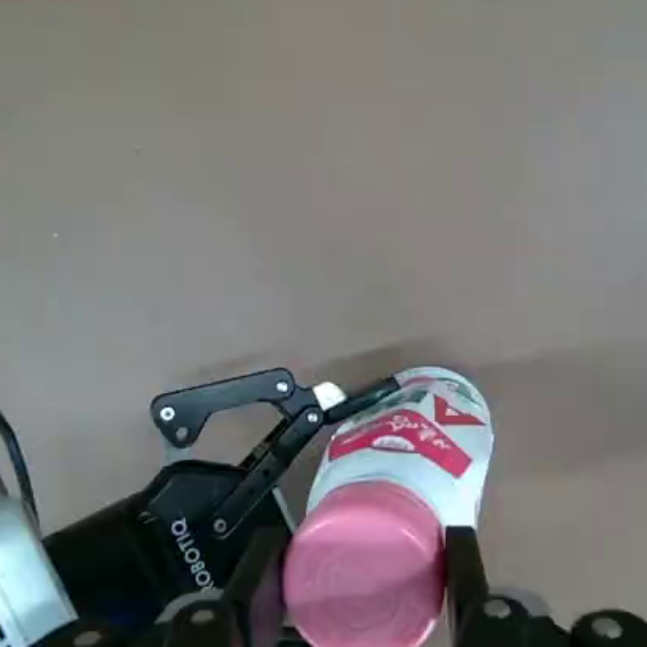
tool tip to the pink cap @ x=363, y=571, distance please
=> Straight-line range from the fingertips to the pink cap @ x=363, y=571: 0.7 in.
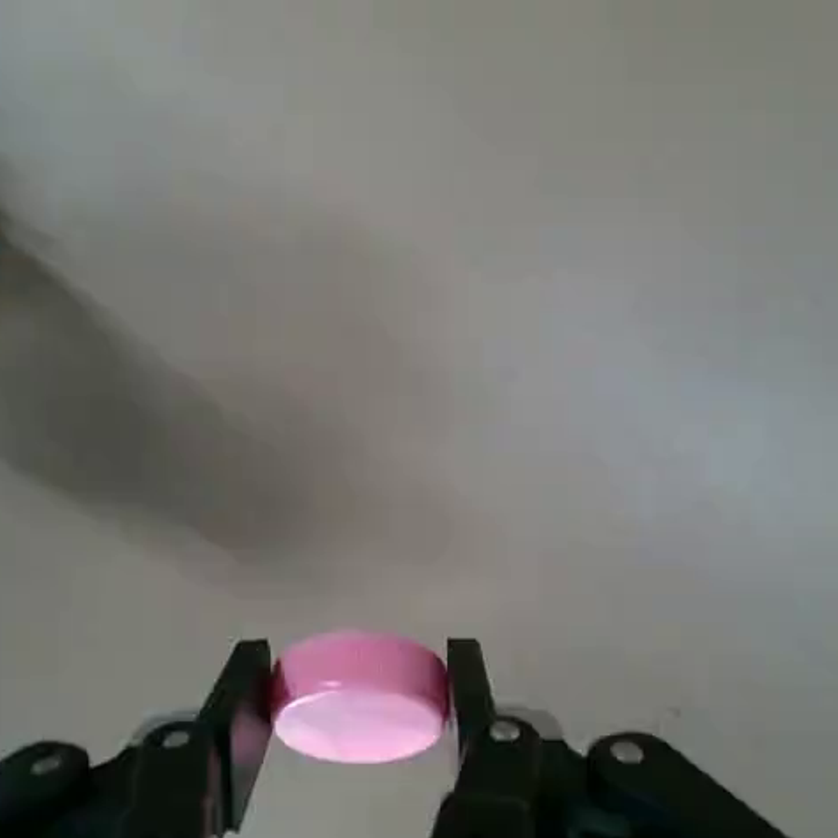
tool tip to the pink cap, distance please
=> Straight-line range from the fingertips to the pink cap: 0.7 in.
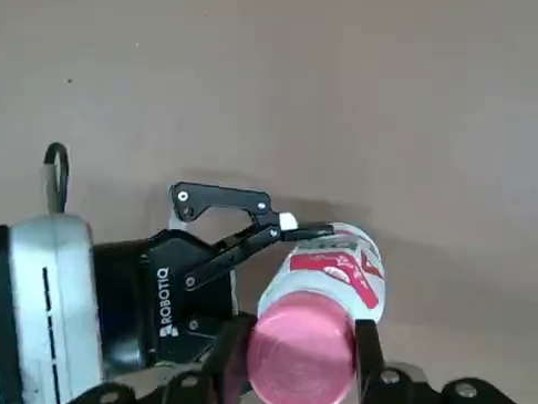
tool tip to the pink cap @ x=300, y=354, distance please
=> Straight-line range from the fingertips to the pink cap @ x=300, y=354: 0.8 in.
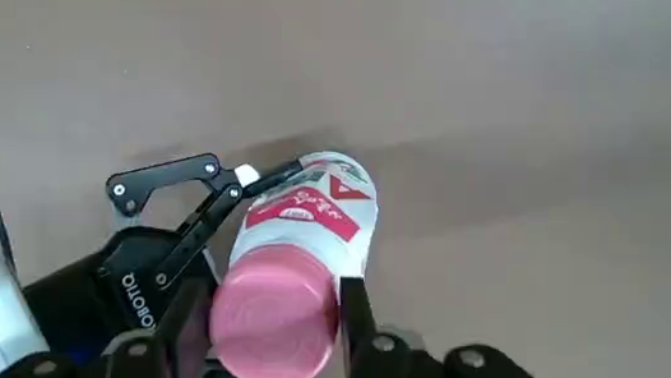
tool tip to the pink cap @ x=274, y=317, distance please
=> Straight-line range from the fingertips to the pink cap @ x=274, y=317: 0.6 in.
